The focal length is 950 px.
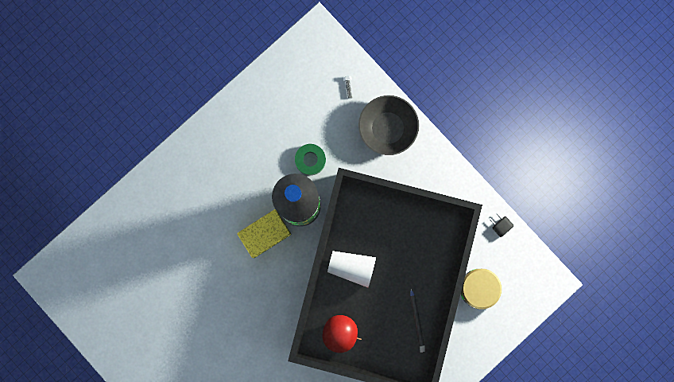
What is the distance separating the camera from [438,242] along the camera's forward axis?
2.019m

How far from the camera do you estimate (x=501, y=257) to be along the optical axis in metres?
2.018

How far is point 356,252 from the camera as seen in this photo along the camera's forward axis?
201.8 centimetres

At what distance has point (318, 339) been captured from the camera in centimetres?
200.1

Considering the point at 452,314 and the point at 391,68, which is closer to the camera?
the point at 452,314

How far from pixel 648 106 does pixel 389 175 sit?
121.7 cm

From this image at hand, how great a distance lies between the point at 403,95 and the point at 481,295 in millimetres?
460

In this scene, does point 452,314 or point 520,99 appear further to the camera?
point 520,99

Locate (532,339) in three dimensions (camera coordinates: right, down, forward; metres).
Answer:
(0.585, 0.442, 2.827)

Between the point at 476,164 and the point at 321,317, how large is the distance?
1043mm

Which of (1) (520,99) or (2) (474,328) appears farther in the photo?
(1) (520,99)

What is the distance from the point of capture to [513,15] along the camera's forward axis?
9.572 feet

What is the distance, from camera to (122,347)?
200.5cm

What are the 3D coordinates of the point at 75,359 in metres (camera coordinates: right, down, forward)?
(-0.782, 0.502, 2.828)

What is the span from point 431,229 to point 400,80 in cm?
97.4

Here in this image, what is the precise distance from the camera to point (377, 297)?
79.09 inches

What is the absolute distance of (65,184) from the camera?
287.6 cm
